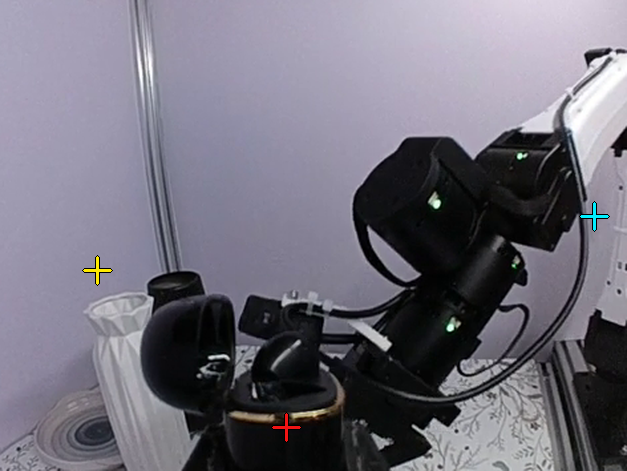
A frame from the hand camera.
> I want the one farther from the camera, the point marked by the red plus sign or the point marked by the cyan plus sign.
point marked by the cyan plus sign
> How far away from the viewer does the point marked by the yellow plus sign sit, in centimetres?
72.1
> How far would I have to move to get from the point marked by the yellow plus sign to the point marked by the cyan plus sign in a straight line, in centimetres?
83.8
